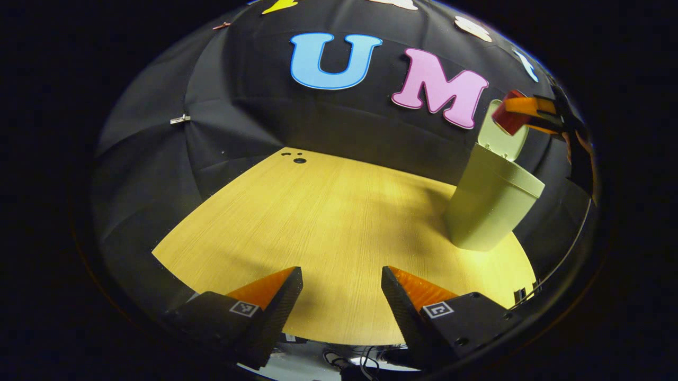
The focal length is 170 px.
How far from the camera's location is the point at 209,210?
34.3 centimetres

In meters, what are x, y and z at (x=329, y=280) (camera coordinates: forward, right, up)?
(0.269, -0.017, -0.177)

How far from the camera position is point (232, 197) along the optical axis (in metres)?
0.406

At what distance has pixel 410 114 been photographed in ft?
1.781

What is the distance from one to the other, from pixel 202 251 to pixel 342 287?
0.290 m

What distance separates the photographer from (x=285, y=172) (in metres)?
0.586

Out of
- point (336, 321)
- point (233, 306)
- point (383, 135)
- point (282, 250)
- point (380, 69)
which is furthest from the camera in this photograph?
point (383, 135)

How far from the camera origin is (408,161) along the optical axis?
2.251 feet

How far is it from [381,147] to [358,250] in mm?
512

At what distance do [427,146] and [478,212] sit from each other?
0.412m

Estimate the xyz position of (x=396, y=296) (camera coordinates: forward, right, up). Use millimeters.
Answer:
(97, 42, -84)

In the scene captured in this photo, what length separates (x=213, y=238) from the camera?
0.281 metres

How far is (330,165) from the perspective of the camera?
0.699 m

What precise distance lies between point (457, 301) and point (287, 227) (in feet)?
1.166

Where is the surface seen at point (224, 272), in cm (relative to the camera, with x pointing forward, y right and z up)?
(22.5, -20.7, -16.2)

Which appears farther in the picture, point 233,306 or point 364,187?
point 364,187

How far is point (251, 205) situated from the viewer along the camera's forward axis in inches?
15.81

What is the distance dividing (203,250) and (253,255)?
0.117 m

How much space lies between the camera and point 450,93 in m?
0.426

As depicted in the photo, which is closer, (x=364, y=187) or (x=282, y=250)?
(x=282, y=250)

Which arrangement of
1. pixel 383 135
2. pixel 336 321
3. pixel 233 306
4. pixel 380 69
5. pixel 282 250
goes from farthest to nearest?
pixel 383 135, pixel 380 69, pixel 282 250, pixel 336 321, pixel 233 306

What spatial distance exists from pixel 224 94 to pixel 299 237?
77.9cm

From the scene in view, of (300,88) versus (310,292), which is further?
(300,88)
